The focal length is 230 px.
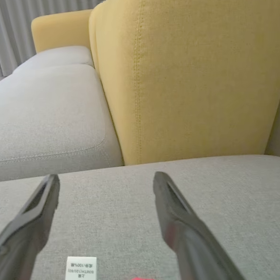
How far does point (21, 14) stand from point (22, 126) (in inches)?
128.02

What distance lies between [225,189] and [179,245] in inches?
10.13

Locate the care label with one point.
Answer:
[80, 271]

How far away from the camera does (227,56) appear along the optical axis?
1.387 ft

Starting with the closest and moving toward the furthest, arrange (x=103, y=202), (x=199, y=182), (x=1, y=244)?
(x=1, y=244)
(x=103, y=202)
(x=199, y=182)

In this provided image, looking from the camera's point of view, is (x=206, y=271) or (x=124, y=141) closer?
(x=206, y=271)

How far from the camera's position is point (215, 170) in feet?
1.216

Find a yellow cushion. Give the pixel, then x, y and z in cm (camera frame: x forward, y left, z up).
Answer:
[192, 66], at (41.9, -8.5, 12.0)

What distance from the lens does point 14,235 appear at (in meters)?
0.068

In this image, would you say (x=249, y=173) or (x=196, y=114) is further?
(x=196, y=114)

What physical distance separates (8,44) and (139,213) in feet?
12.078

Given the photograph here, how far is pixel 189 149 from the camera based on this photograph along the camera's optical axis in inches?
19.36

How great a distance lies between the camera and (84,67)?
1.329 metres

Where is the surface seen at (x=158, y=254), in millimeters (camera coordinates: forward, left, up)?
(218, -18, -109)

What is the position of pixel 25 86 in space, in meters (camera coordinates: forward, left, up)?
(0.927, 0.472, 0.224)

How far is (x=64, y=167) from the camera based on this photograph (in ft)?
1.628

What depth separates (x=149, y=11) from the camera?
0.389 meters

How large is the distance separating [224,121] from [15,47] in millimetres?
3556

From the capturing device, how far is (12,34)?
3115 mm
